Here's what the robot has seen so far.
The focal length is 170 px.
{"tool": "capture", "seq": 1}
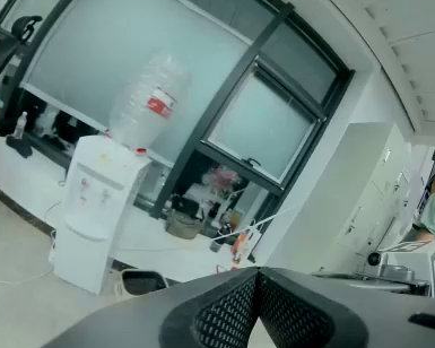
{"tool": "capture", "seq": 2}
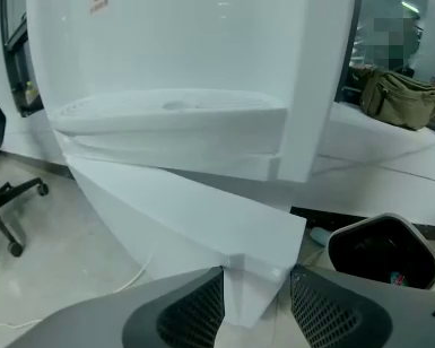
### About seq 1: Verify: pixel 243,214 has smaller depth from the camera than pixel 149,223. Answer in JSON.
{"answer": false}

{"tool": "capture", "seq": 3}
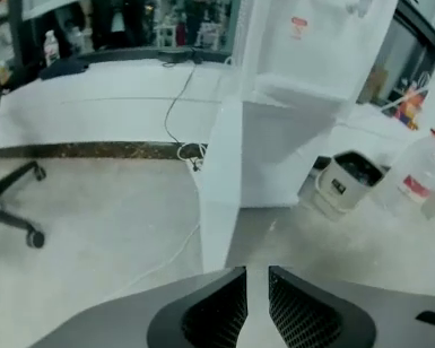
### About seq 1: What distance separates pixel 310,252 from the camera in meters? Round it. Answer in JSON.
{"answer_m": 0.9}

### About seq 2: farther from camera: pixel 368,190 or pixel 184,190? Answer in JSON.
{"answer": "pixel 368,190"}

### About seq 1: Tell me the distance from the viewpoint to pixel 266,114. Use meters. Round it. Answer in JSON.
{"answer_m": 1.4}

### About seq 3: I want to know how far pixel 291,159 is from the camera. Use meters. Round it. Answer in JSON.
{"answer_m": 0.5}

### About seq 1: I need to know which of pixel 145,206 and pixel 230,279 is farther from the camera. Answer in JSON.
{"answer": "pixel 145,206"}

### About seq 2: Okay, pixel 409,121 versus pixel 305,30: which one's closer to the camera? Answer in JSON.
{"answer": "pixel 305,30"}

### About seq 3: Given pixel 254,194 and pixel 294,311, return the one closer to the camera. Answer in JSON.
{"answer": "pixel 294,311"}

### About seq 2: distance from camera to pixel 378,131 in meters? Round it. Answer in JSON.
{"answer_m": 0.3}

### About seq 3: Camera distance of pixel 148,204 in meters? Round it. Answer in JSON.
{"answer_m": 0.6}

